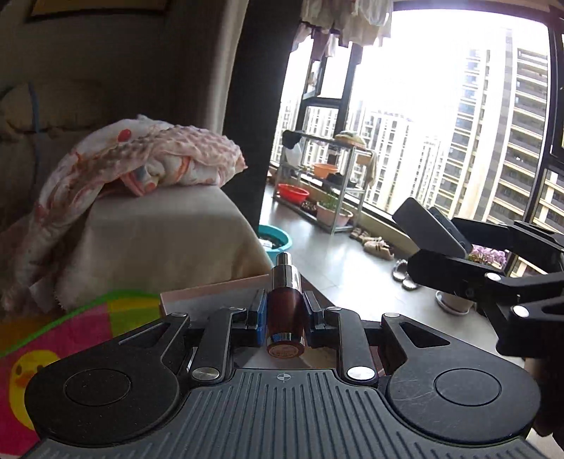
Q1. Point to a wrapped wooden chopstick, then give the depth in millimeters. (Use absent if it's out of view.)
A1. absent

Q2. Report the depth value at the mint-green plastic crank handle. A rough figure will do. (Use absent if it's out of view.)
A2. absent

